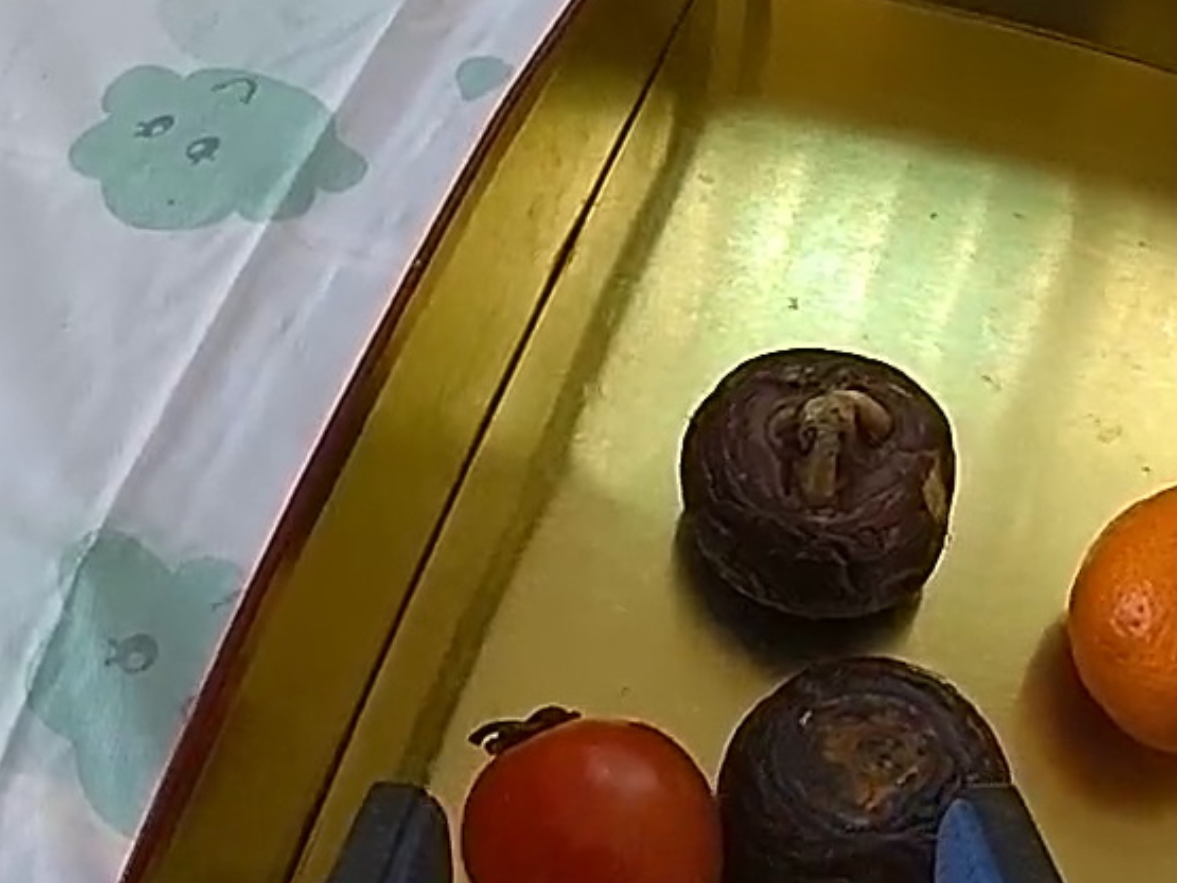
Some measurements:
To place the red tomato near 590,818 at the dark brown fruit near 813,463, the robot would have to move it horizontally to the right in the image.
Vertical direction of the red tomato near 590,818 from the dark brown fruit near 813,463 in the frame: down
